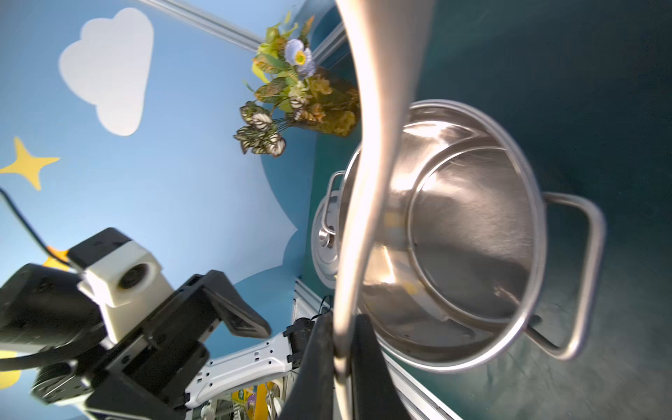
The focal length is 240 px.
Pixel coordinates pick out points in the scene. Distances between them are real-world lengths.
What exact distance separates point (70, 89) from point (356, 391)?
33.19 inches

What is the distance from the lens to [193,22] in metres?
0.65

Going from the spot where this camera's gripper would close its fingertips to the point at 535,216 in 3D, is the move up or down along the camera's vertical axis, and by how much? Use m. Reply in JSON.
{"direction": "up", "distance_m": 0.041}

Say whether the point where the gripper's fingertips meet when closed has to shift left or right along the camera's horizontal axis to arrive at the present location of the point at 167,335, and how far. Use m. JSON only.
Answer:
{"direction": "left", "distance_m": 0.153}

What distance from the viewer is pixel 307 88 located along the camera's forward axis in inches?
21.99

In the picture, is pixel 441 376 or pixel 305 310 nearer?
pixel 441 376

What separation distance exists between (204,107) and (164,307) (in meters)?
0.63

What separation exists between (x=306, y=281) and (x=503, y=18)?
773 mm

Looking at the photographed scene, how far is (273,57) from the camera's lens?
1.691 ft

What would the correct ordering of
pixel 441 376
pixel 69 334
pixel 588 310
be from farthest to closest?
pixel 441 376, pixel 69 334, pixel 588 310

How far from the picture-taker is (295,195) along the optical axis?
0.85 metres

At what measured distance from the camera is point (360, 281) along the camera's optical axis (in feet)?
0.26

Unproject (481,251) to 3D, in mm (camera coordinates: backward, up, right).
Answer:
(-344, -69, 213)

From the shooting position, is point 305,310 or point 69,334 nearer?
point 69,334

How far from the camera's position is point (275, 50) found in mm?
517

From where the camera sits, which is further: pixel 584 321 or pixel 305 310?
pixel 305 310

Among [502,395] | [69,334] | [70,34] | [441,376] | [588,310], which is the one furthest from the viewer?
[70,34]

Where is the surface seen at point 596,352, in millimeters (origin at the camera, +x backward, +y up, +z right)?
(-243, -147, 270)

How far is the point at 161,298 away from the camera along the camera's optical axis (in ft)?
0.70

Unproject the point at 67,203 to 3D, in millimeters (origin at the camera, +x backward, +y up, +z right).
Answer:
(-569, -6, -649)

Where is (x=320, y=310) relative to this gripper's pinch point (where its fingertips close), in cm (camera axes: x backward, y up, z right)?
(-60.2, -25.2, -5.0)

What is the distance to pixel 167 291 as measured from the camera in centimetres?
21.9

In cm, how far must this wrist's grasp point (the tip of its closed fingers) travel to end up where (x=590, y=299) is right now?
14.8

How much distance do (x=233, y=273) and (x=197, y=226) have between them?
183mm

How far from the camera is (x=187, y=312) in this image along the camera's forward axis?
0.22 m

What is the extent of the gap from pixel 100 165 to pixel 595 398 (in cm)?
96.2

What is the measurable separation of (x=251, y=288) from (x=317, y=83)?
0.64 meters
